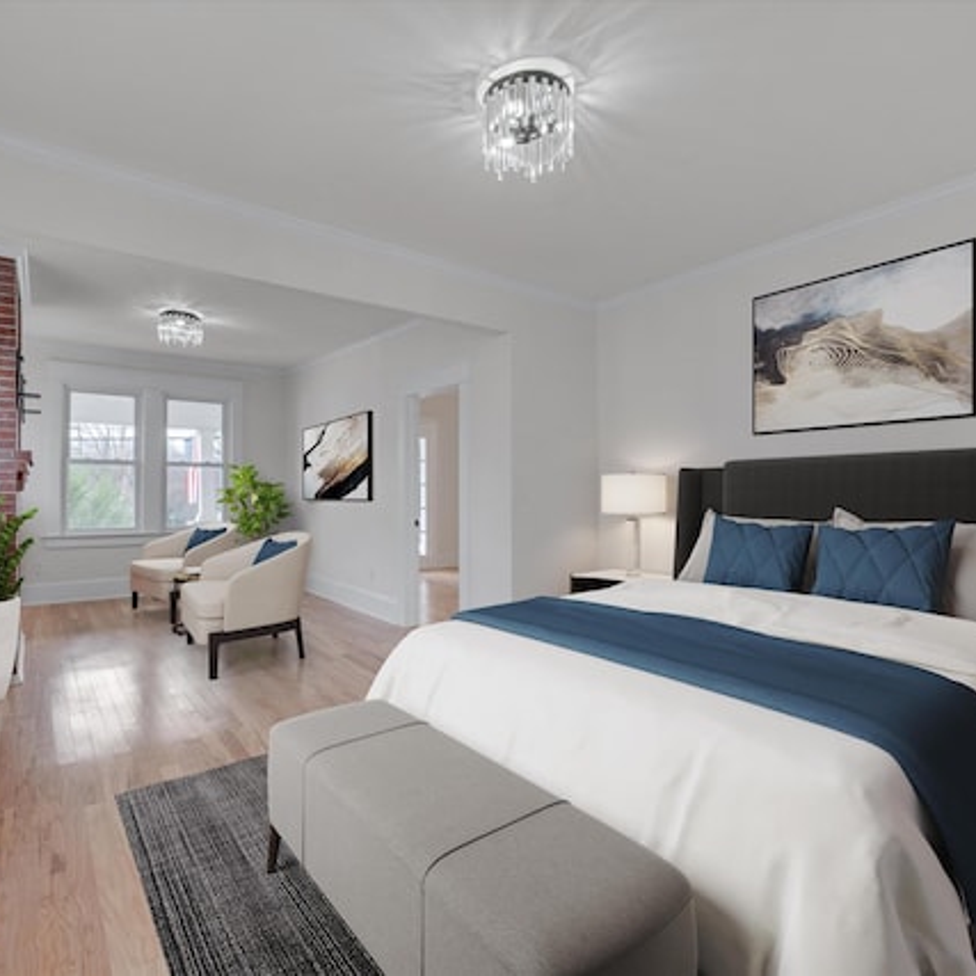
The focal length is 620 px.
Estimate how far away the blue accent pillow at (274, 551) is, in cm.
452.0
